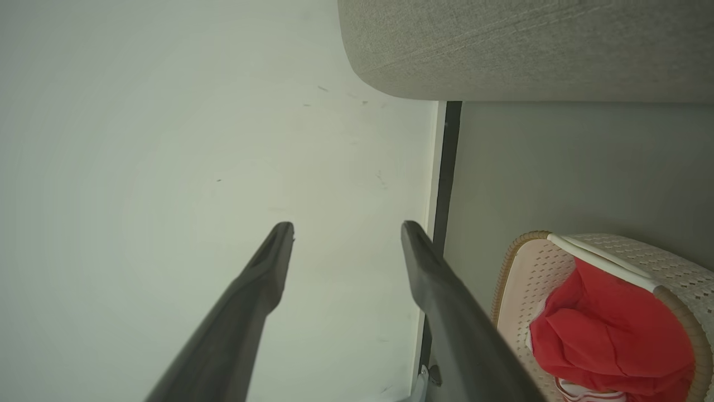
Query: What's the range from the camera to the basket seen at (524, 278)?
Result: Roughly 43.1 centimetres.
Query: Say the depth of the spot at pixel (597, 111).
Result: Roughly 37.8 centimetres.
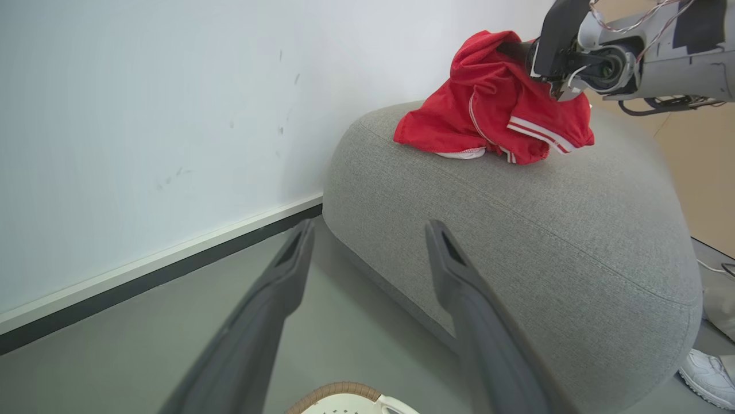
Query: What's the range from the camera to the clothing seen at (494, 109)?
Result: Roughly 34.8 centimetres.
Query: Say the depth of the seat seen at (516, 241).
Result: Roughly 33.8 centimetres.
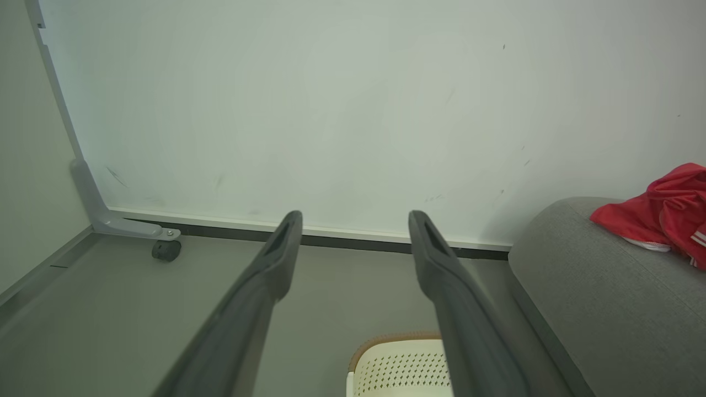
Query: What's the range from the camera to the seat seen at (607, 298)?
Result: Roughly 46.3 centimetres.
Query: Say the depth of the spot at pixel (626, 272).
Result: Roughly 45.1 centimetres.
